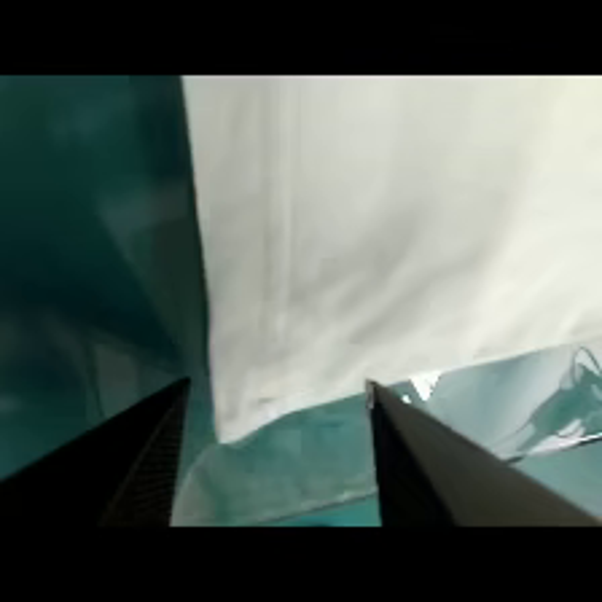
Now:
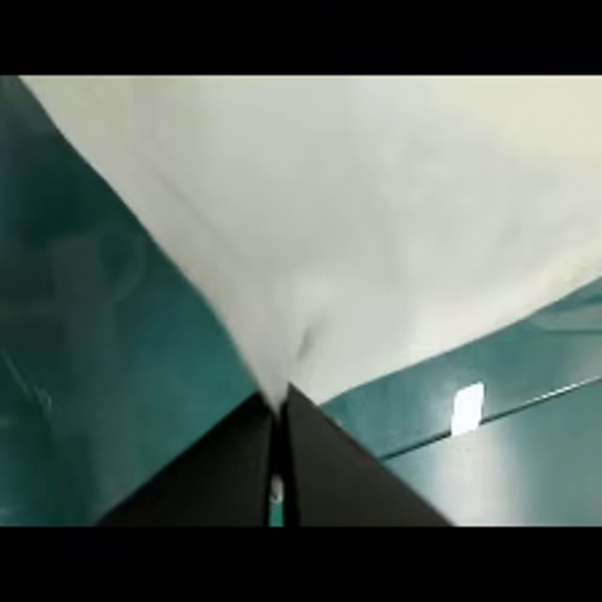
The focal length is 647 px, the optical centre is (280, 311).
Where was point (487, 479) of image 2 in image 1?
out of view
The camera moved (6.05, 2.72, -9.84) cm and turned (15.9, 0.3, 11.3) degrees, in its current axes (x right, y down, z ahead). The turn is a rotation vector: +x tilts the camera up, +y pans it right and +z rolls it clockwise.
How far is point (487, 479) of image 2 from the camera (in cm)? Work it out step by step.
In image 1: out of view, so can't triangulate
Depth ≈ 41.0 cm
